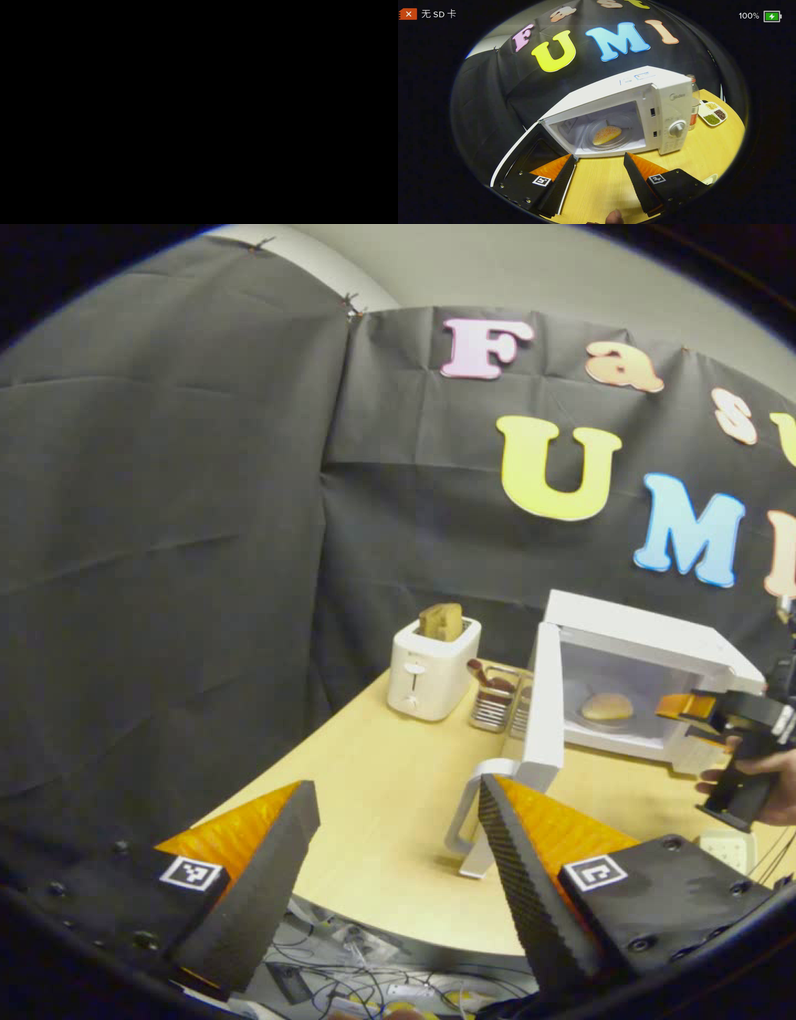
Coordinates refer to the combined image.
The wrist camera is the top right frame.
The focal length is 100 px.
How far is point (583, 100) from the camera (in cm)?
25.0
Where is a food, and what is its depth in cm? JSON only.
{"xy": [606, 135], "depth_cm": 38.8}
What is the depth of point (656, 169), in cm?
8.3
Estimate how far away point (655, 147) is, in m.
0.262
